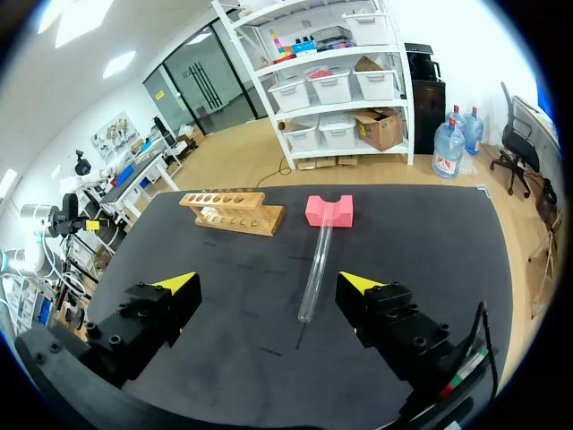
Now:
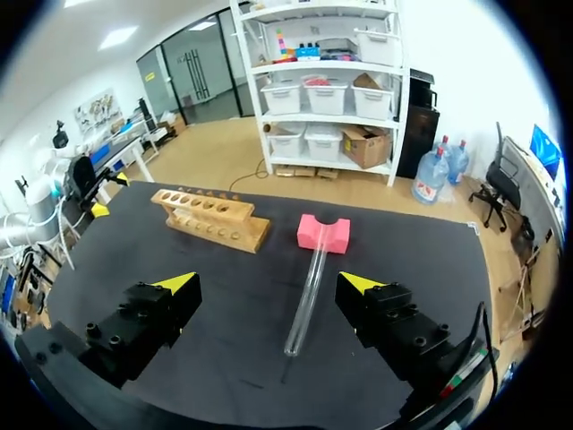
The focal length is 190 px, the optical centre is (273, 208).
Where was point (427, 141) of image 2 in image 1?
[439, 113]
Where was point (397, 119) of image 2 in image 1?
[404, 96]
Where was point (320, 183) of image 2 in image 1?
[343, 171]
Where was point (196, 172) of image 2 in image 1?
[221, 178]
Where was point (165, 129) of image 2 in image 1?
[184, 142]
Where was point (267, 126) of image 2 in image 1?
[281, 124]
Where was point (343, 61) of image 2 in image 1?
[339, 49]
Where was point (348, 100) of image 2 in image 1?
[353, 86]
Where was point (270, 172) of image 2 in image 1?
[293, 167]
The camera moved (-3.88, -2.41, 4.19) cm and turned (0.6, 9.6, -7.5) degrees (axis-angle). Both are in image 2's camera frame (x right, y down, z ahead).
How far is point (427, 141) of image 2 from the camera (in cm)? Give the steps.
Match in image 1: (439, 113)
Lens distortion: too large to triangulate
Depth by eye ≈ 112.5 cm
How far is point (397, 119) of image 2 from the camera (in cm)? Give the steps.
Match in image 1: (404, 96)
Lens distortion: too large to triangulate
Depth by eye ≈ 110.1 cm
